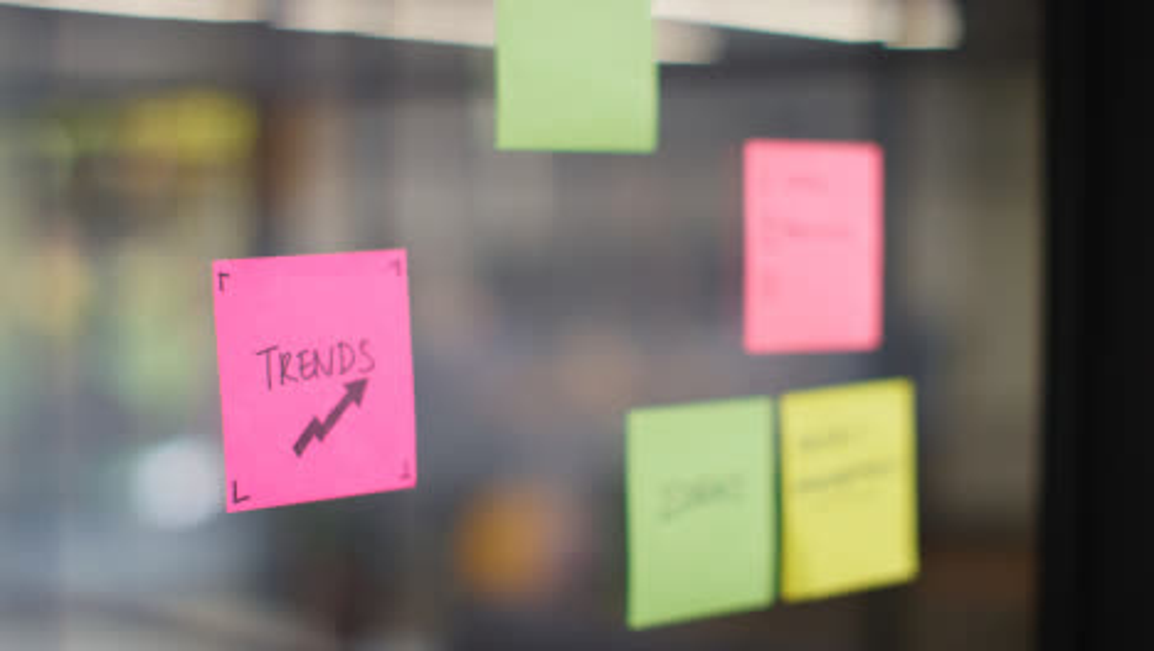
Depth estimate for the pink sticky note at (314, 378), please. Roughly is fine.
46 centimeters

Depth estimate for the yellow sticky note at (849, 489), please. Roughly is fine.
55 centimeters

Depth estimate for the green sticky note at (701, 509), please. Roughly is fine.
52 centimeters

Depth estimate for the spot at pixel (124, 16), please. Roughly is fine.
43 centimeters

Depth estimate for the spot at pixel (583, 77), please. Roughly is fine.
49 centimeters

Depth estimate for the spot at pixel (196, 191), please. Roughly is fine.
44 centimeters

